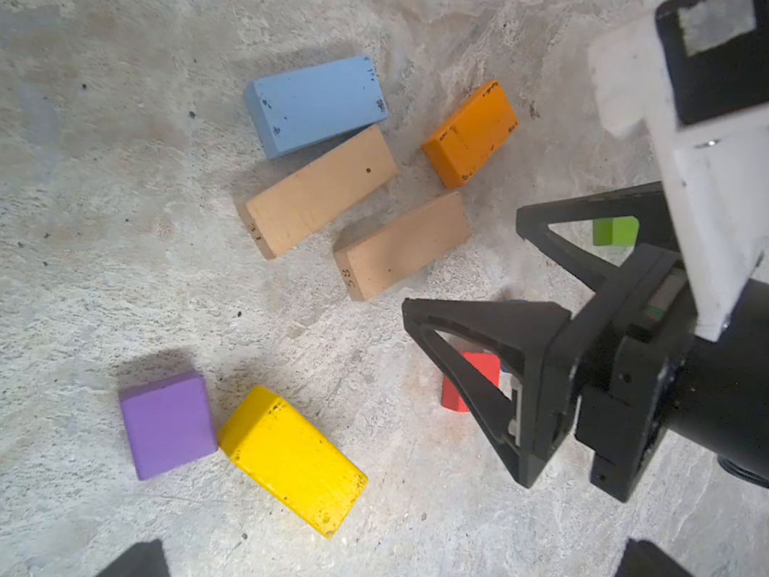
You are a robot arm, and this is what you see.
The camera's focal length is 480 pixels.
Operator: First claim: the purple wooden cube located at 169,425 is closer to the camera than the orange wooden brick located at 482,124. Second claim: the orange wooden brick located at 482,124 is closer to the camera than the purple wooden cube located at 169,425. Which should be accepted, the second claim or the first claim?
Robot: the first claim
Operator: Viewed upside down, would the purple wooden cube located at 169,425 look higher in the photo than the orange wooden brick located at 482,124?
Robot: yes
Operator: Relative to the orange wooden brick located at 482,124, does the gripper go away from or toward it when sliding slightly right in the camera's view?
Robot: toward
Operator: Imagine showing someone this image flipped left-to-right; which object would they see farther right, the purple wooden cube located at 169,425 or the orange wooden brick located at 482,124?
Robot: the purple wooden cube
